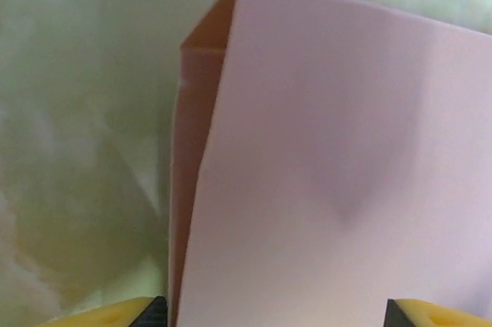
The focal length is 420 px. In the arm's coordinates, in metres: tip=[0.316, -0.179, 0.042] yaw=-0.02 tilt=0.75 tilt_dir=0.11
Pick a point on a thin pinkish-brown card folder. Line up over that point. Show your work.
Thin pinkish-brown card folder: pixel (372, 153)
Going straight down, the gripper lands at: (213, 245)
Gap right in the image ≈ 0.066 m
Gap up in the image ≈ 0.010 m
Image right, in the arm's axes = (cos(yaw), sin(yaw)) = (cos(-0.02), sin(-0.02)) = (1.000, -0.020)
Image up, in the arm's axes = (-sin(yaw), cos(yaw)) = (0.020, 1.000)
Move = gap right × image right + gap up × image up = 0.066 × (1.000, -0.020) + 0.010 × (0.020, 1.000) = (0.066, 0.009) m
Goal = tip + move = (0.316, -0.179) + (0.066, 0.009) = (0.382, -0.170) m
Distance to move = √(0.066² + 0.009²) = 0.067 m
Already lined up (within 0.02 m)? 0.067 ≥ 0.02, so no
